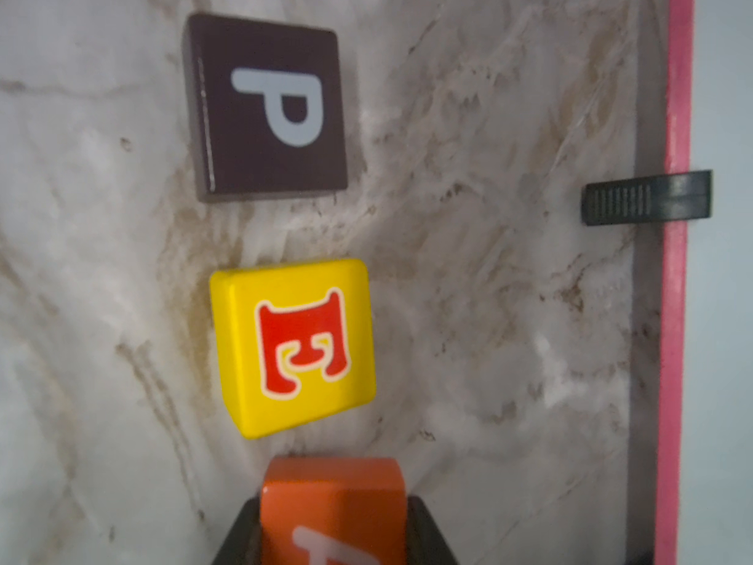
What's the distance to the block seen at (x=334, y=563) from the camera position? (in millimetres) No need to be exact.
About 84 mm

